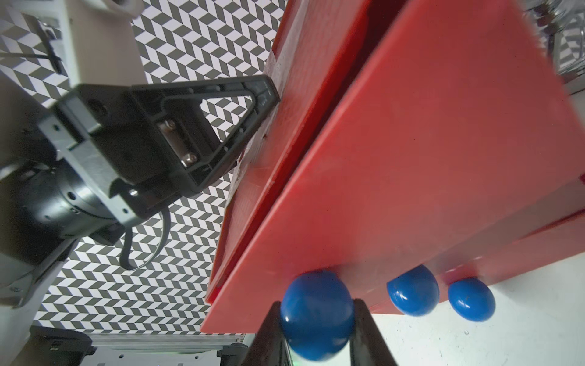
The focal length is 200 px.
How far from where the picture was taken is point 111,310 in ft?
2.011

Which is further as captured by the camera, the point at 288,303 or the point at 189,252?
the point at 189,252

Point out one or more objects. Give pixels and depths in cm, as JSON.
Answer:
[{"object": "top blue knob", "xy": [316, 316], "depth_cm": 7.4}]

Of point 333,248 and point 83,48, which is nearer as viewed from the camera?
point 333,248

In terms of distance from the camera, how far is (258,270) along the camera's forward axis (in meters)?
0.092

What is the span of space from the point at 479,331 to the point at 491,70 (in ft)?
0.753

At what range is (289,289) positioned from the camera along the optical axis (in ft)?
0.278

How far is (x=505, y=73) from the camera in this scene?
0.038 meters

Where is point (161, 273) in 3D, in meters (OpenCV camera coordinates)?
(-0.427, 0.244, 0.626)

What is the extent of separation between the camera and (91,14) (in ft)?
0.419

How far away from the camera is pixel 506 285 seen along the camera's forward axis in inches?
6.72

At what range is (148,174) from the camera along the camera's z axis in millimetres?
126

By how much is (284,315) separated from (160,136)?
0.124 metres

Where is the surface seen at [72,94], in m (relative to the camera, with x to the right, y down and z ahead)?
(-0.112, -0.043, 0.100)

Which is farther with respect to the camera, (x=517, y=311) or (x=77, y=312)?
(x=77, y=312)

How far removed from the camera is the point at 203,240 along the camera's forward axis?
0.640 m

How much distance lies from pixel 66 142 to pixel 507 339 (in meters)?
0.320

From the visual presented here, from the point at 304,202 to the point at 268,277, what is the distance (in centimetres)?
5.0
